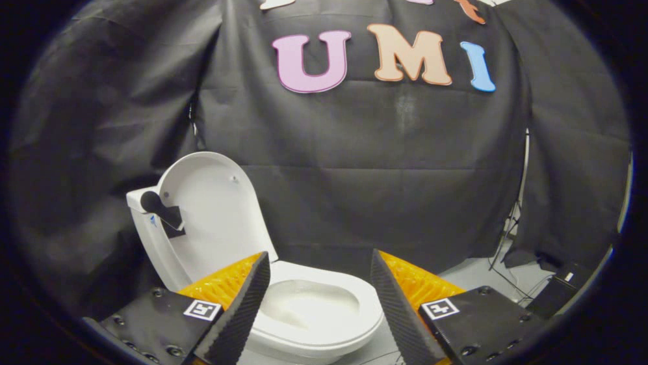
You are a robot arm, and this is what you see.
Now find how far the pale floor seen at (477, 272) is from the surface at (198, 103). -> about 163.4 cm
How far away from the viewer does the surface at (291, 241) sit? -> about 81.4 cm
quick q: the surface at (198, 103) under 200 cm from the cam? Write 1 for yes and 0 for no. -> 1
What depth would a depth sensor at the camera report for the surface at (181, 125)? -> about 63.0 cm
